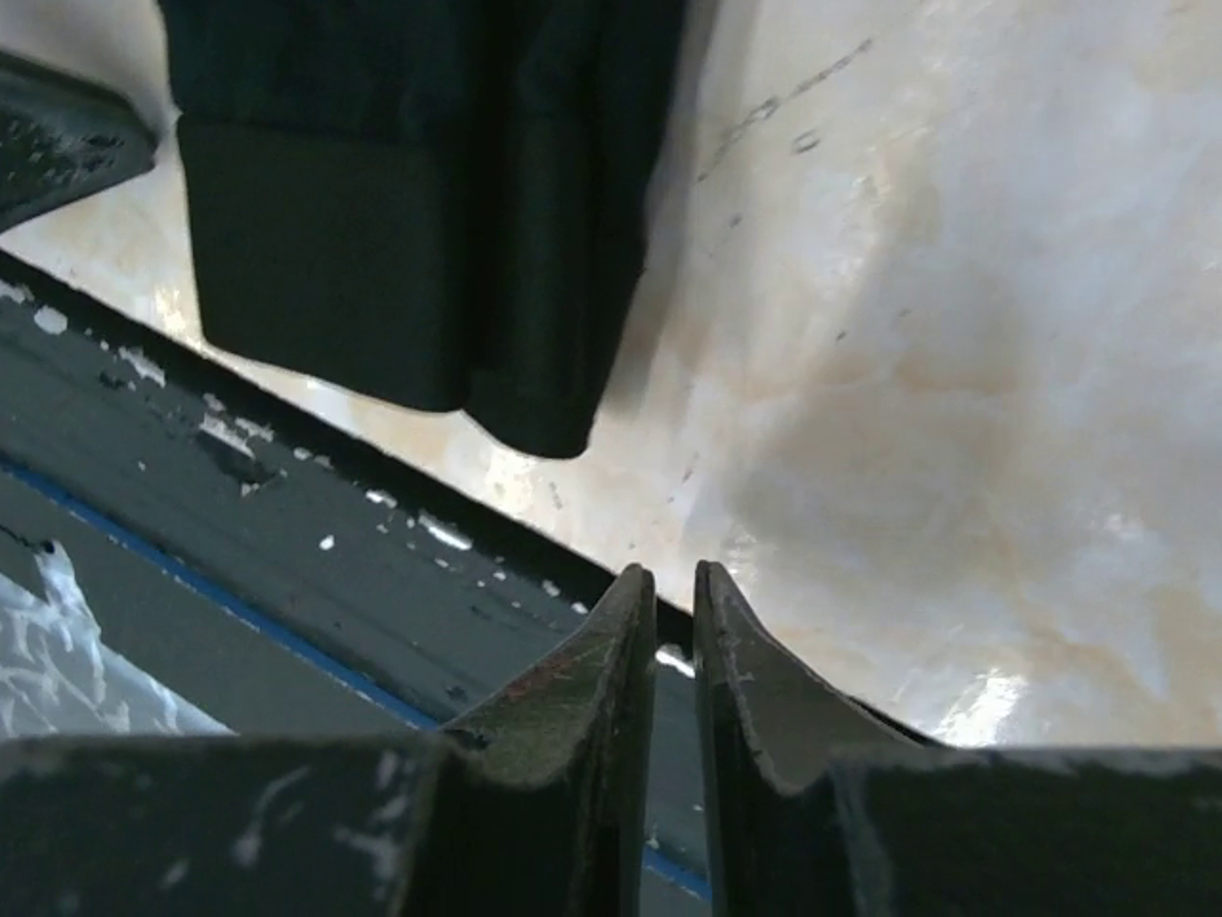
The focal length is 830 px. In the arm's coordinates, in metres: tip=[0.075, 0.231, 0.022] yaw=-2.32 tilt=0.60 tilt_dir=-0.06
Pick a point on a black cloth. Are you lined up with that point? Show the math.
Black cloth: at (424, 134)
Where the gripper would land if lowered straight down: (707, 541)
Offset right in the picture ≈ -0.026 m
Offset up in the picture ≈ 0.074 m
Picture right, in the arm's axes = (cos(yaw), sin(yaw)) = (cos(-2.32), sin(-2.32)) = (-0.681, -0.732)
Picture up, in the arm's axes = (-sin(yaw), cos(yaw)) = (0.732, -0.681)
Move = offset right × picture right + offset up × picture up = -0.026 × (-0.681, -0.732) + 0.074 × (0.732, -0.681) = (0.072, -0.031) m
Target = tip + move = (0.075, 0.231) + (0.072, -0.031) = (0.147, 0.200) m
Length of the move = √(0.072² + (-0.031)²) = 0.078 m
Lined up (within 0.02 m)? 0.078 ≥ 0.02, so no
